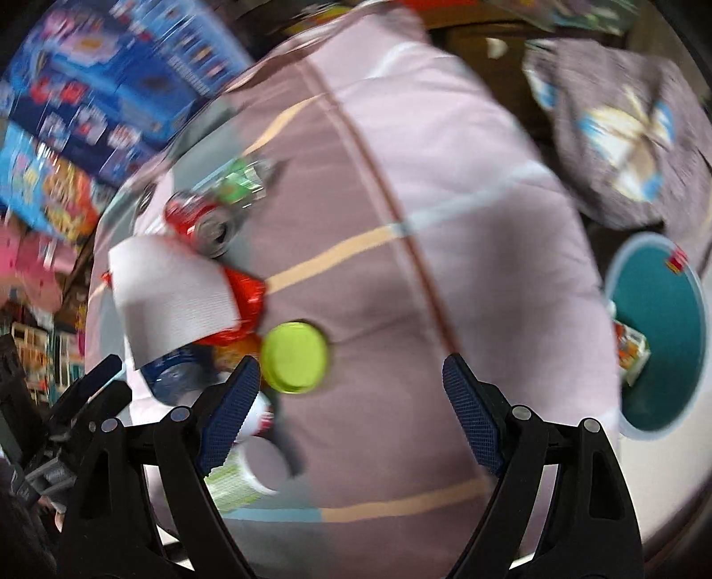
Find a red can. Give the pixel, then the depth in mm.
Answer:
(200, 218), 232 mm

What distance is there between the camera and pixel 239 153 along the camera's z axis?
31.8 centimetres

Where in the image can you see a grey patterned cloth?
(622, 125)

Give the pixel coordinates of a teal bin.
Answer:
(658, 330)

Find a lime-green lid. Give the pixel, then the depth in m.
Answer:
(293, 362), 0.208 m

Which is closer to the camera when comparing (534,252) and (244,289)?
(534,252)

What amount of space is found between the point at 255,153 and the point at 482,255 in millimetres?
292

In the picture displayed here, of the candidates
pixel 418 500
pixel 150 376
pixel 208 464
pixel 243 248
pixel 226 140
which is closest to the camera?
pixel 208 464

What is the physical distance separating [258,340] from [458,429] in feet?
0.57

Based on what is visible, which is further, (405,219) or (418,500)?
(405,219)

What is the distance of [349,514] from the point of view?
160 mm

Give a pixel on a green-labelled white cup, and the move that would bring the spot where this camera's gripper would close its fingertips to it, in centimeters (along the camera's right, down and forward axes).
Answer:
(240,471), offset (-8.2, 9.6, 2.2)

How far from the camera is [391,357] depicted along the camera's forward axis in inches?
7.27

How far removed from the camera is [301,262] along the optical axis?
9.20 inches

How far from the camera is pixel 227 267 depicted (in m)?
0.27

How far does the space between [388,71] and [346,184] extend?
146mm

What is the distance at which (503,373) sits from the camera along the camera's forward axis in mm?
153

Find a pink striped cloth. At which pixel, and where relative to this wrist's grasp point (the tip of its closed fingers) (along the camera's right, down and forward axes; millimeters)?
(400,156), offset (42, -154, 95)

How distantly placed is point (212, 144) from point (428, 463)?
47.4 centimetres

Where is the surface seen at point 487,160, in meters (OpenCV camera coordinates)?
(0.107, -0.100, 0.180)

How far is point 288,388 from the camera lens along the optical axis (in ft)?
0.66

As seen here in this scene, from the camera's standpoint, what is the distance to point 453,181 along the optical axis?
0.659 feet

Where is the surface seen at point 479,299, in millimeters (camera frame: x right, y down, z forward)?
(87, 9, 172)
